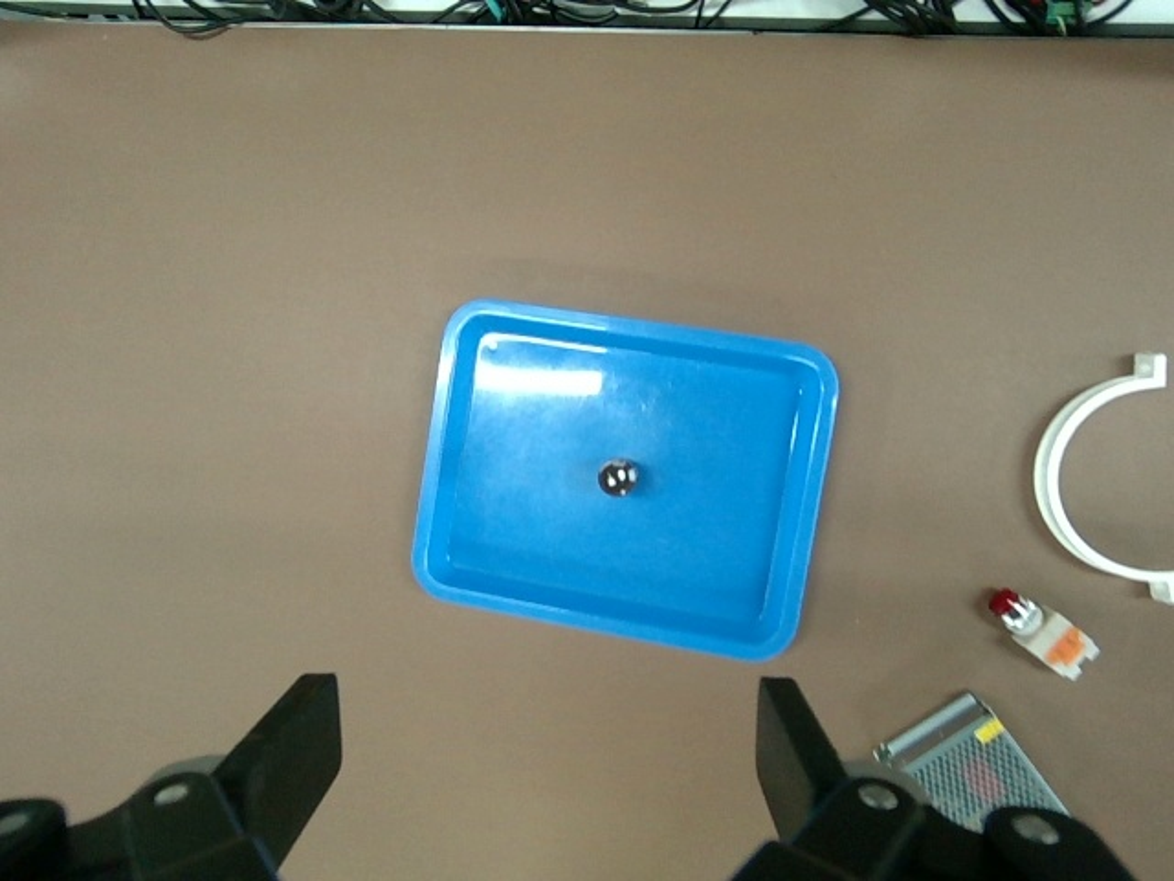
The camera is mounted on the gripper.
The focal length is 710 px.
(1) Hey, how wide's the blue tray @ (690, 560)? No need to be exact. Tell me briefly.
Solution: The physical width of the blue tray @ (690, 560) comes out to 33 cm.
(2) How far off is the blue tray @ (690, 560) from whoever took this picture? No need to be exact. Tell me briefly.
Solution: The distance between the lens and the blue tray @ (690, 560) is 62 cm.
